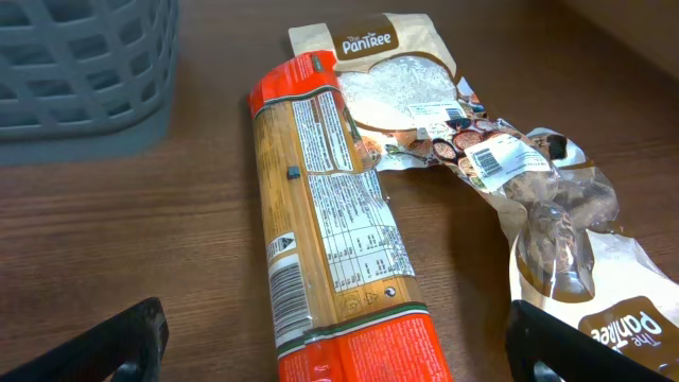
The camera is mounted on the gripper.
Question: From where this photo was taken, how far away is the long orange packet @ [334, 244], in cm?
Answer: 19.3 cm.

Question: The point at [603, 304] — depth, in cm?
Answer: 20.1 cm.

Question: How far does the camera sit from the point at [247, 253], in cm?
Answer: 23.6 cm.

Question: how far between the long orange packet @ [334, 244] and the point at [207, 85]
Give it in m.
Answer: 0.253 m.

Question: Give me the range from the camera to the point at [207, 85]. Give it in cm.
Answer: 35.7 cm.

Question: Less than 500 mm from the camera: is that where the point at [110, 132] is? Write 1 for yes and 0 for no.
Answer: 1

